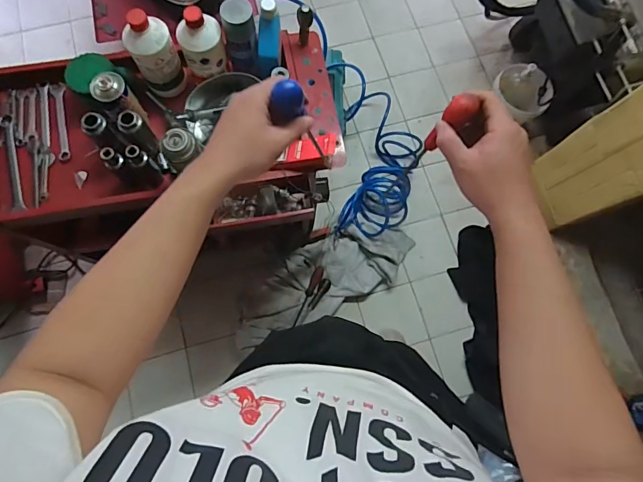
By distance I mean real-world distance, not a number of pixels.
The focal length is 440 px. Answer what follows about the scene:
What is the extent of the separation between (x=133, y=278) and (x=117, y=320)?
40mm

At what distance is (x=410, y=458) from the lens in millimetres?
309

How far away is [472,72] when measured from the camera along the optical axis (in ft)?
5.874

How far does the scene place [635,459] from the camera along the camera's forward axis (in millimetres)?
368

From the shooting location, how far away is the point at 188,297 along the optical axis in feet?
4.908

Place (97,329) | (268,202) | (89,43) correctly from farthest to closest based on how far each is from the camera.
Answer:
1. (89,43)
2. (268,202)
3. (97,329)

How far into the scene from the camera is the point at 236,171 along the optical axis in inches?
18.07

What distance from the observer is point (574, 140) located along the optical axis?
52.80 inches

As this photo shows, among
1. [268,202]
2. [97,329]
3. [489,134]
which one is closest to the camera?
[97,329]

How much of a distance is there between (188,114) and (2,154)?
0.438 metres

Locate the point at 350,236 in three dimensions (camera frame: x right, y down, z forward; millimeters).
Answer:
(100, -23, 1565)

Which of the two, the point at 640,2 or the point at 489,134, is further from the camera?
the point at 640,2

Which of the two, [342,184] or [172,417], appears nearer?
[172,417]

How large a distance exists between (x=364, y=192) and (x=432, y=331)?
54.8 centimetres

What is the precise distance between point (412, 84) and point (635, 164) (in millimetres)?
914

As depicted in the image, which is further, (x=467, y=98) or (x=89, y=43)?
(x=89, y=43)

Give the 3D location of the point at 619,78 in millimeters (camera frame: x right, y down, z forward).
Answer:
(866, -475, 1249)

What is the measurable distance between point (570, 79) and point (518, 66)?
178 mm

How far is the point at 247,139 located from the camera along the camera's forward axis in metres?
0.456

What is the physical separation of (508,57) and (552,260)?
1.819m

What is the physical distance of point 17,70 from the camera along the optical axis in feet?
3.120

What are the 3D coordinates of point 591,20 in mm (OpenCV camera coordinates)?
(780, -641, 1225)

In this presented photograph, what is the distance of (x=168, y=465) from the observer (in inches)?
10.16
